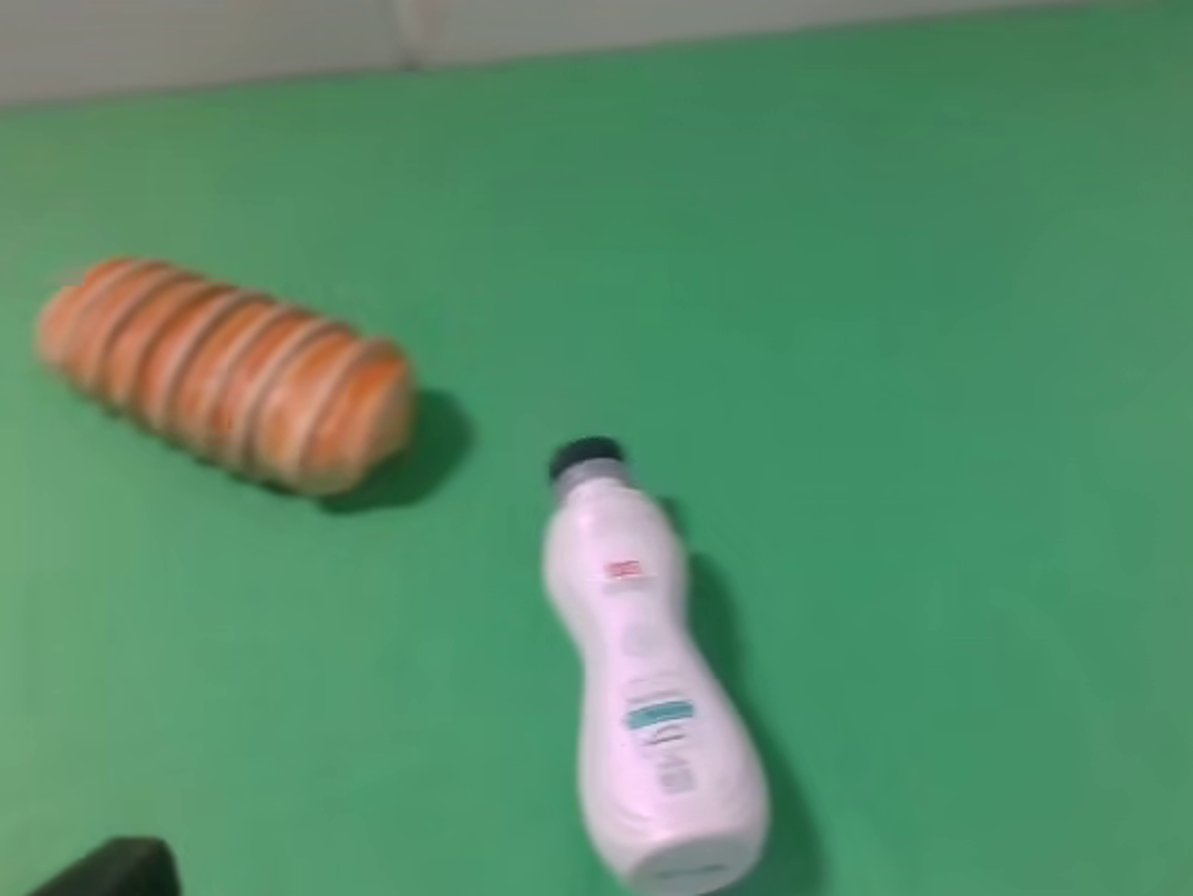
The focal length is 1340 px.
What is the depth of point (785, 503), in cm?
44.9
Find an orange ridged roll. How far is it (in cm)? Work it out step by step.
Position in the image: (262, 385)
Edge pixels: (45, 310), (407, 440)
Span in pixels = √((407 - 45)² + (440 - 310)²) = 385 px
Actual span ≈ 13.8 cm
Depth = focal length × actual span / span in pixels = 1340 × 13.8 / 385 = 48.0 cm
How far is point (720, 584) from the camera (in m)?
0.429
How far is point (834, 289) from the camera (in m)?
0.517
